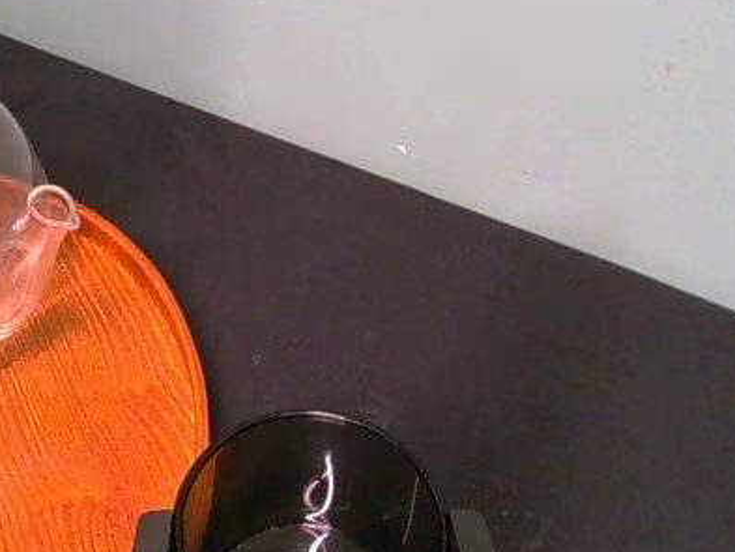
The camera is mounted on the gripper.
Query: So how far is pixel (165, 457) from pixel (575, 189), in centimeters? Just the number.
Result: 21
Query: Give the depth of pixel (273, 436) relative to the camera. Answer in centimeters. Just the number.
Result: 20
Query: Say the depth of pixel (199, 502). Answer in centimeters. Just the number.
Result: 18
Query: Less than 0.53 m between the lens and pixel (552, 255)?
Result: Yes
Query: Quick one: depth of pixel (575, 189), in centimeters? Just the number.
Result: 34
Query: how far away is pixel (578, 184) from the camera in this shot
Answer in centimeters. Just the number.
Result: 34
